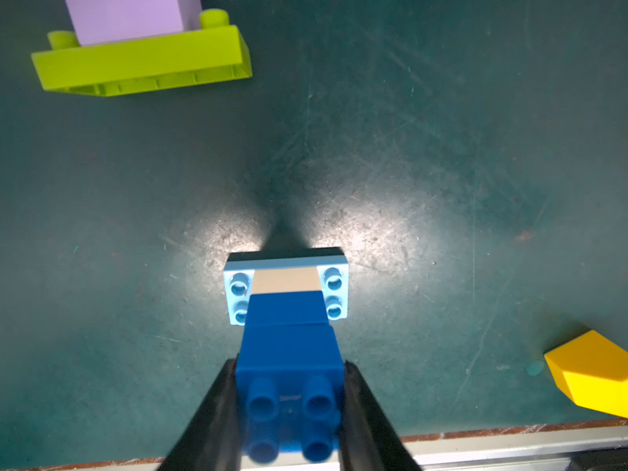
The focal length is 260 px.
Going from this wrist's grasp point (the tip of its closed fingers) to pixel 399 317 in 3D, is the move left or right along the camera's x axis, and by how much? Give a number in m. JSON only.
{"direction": "right", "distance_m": 0.055}

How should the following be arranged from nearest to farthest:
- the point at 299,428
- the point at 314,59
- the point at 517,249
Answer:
the point at 299,428, the point at 314,59, the point at 517,249

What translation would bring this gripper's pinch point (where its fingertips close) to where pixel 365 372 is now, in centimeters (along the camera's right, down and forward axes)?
(3.9, 3.0, 7.1)

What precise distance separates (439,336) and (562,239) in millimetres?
76

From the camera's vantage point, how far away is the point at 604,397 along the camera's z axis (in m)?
0.157

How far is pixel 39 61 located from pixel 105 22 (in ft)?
0.080

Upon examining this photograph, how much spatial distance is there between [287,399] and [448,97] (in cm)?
12.0

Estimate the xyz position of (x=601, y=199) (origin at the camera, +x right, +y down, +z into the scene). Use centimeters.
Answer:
(13.6, -1.6, 13.8)

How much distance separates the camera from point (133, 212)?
0.114 m

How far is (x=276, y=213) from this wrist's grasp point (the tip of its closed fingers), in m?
0.064

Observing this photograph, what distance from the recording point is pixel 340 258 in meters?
0.128

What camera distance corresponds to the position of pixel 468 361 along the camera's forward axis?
171 millimetres

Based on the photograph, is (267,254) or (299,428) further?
(267,254)

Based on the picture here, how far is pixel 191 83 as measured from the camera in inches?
3.71

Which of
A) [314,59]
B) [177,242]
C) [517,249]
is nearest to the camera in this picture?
[314,59]

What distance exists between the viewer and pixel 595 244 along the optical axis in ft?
0.485

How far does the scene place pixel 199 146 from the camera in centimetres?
10.8

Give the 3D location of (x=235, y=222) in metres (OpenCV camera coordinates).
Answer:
(-0.037, -0.006, 0.121)

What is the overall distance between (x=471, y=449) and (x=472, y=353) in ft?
0.298

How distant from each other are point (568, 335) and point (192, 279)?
0.713 ft

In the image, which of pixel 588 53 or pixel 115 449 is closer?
pixel 588 53

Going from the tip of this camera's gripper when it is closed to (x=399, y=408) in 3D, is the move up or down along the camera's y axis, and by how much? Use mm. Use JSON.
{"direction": "down", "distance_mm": 59}

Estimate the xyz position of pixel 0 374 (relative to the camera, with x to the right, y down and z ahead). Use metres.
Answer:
(-0.185, 0.077, 0.141)

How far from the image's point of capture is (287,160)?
11.4 centimetres

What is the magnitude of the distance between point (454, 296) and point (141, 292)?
0.546 feet

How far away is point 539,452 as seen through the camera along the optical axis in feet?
0.706
